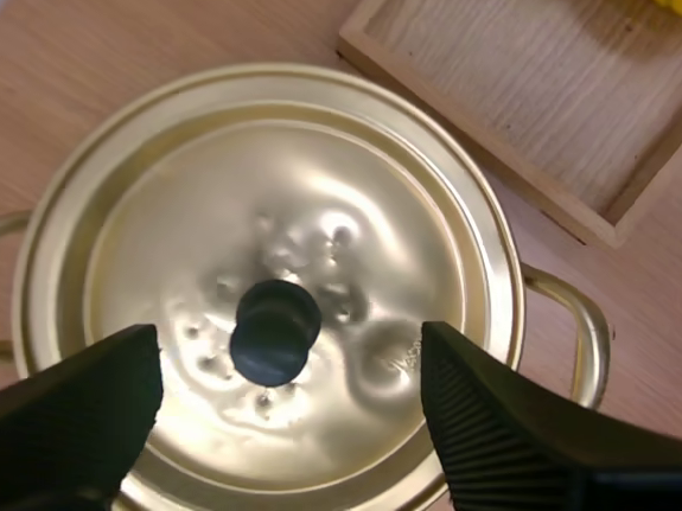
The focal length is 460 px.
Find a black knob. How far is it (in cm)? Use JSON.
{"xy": [274, 331], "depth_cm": 13.0}
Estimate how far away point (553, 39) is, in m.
0.219
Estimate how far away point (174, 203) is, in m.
0.159
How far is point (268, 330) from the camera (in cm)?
12.9
